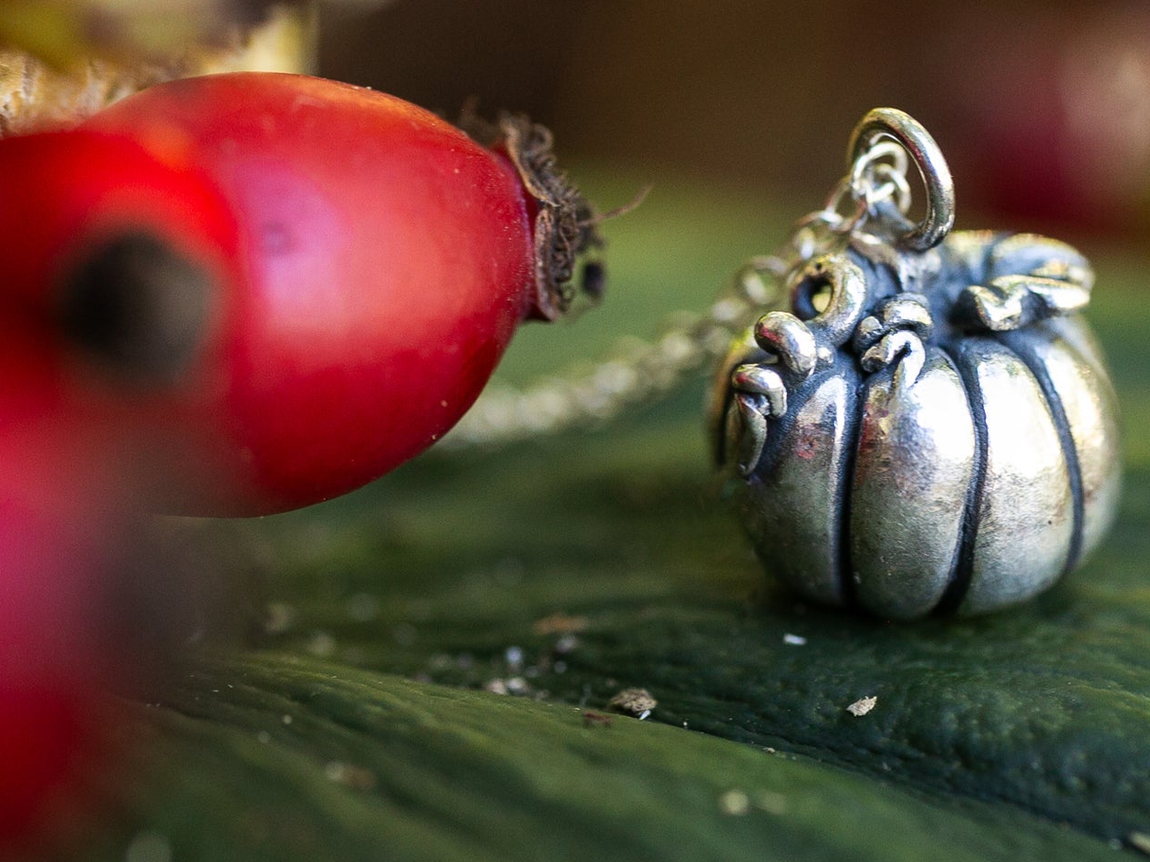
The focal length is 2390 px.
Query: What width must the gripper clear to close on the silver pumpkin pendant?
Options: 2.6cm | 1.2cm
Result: 1.2cm
